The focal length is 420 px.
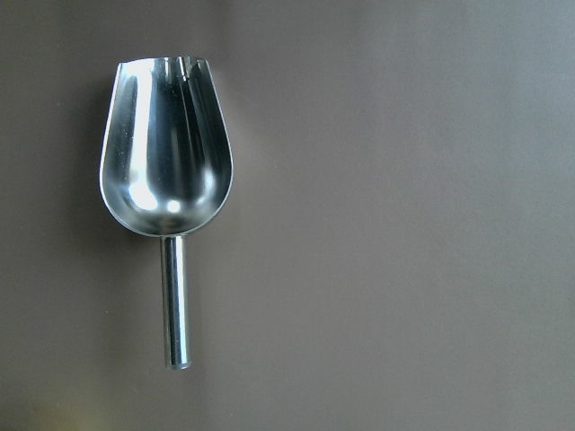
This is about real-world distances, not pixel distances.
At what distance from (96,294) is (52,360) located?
6.8 centimetres

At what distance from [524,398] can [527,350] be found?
43mm

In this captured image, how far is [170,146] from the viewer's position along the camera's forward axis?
32.2cm

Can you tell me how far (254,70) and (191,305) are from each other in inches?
7.98

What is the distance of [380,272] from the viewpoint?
1.156 ft

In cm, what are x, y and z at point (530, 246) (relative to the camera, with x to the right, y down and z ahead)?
(20.6, 2.8, 35.4)

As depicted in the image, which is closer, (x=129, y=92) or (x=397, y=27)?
(x=129, y=92)

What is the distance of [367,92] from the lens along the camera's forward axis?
34.3 cm

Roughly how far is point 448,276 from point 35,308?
0.350m

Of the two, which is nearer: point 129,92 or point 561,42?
point 129,92

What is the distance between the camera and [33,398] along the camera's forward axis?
35.2cm

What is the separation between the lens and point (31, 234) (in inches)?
13.54

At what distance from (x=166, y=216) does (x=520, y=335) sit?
12.35 inches

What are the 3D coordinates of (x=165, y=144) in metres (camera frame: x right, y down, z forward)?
(-0.095, -0.054, 0.322)

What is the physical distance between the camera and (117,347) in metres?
0.351

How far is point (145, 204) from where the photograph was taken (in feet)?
1.042

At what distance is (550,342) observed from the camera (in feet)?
1.179

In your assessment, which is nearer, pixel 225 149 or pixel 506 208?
pixel 225 149

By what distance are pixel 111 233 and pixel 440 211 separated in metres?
0.276

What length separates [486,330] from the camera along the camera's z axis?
1.173 ft

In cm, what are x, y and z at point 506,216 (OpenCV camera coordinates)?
(18.5, 0.2, 35.2)
